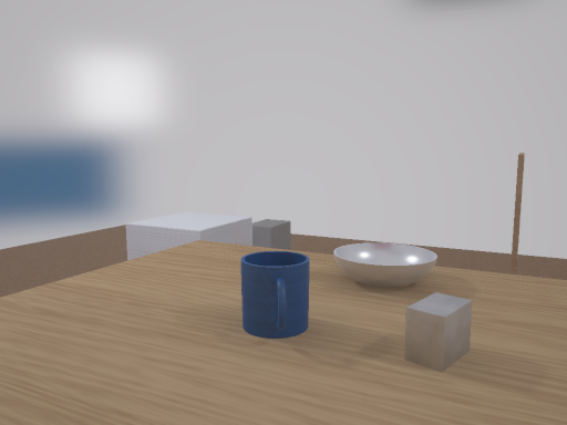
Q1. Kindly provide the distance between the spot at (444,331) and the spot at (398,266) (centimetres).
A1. 25.7 centimetres

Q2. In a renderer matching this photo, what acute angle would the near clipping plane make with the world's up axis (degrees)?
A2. 8°

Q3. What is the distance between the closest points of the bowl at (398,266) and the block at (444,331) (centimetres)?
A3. 17.1 centimetres

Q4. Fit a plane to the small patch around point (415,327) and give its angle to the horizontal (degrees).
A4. 90°

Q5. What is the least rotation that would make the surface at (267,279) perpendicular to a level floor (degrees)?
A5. 1°

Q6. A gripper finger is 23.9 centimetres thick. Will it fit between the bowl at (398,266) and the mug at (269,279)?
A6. no

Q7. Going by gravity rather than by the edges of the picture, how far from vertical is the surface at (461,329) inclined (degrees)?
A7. 0°

